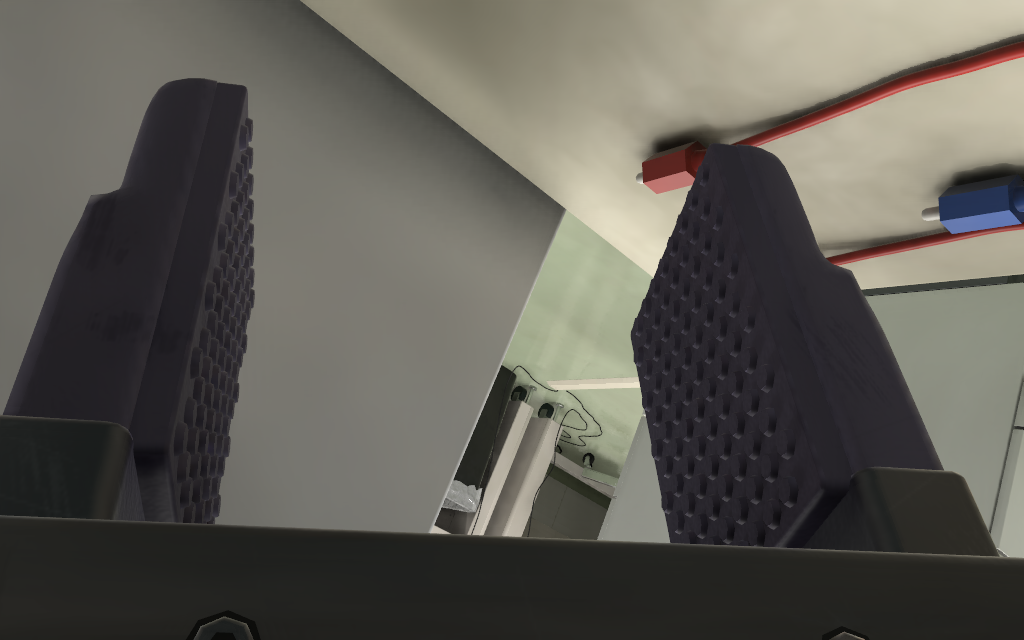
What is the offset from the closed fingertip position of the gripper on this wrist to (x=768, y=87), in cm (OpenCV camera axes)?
(8.6, -5.9, 16.5)

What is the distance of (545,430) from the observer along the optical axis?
3595 millimetres

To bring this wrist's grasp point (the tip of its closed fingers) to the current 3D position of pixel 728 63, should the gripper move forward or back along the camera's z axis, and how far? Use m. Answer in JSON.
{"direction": "forward", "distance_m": 0.162}

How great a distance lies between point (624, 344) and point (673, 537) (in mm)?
2729

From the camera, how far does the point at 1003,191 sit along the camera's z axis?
0.285 meters

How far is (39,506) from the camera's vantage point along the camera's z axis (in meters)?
0.069

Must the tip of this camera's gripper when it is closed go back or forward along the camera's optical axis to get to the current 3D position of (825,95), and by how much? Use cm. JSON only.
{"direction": "forward", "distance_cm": 15.8}

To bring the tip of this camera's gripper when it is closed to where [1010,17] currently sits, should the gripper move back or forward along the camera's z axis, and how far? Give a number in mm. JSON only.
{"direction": "forward", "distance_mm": 106}

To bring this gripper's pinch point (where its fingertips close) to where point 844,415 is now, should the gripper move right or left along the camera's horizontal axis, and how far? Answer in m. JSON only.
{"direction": "right", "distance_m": 0.039}

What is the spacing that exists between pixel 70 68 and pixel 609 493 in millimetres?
4136

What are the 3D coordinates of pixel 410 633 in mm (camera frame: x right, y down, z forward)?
(-7, 21, 63)

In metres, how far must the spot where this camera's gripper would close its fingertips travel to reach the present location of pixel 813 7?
0.171

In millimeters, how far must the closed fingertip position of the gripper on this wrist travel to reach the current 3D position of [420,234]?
275

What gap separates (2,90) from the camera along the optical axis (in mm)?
312

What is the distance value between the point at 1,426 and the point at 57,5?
0.299 m

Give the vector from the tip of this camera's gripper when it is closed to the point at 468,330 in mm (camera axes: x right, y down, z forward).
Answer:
(-13, 17, 283)

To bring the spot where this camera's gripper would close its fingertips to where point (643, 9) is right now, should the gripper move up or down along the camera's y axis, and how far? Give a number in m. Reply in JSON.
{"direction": "up", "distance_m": 0.080}

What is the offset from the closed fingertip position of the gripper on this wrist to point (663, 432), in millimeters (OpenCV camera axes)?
(27, 28, -2)

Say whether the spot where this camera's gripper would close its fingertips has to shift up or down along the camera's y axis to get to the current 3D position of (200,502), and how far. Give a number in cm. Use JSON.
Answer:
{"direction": "down", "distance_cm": 3.1}

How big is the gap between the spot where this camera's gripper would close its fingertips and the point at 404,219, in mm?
272
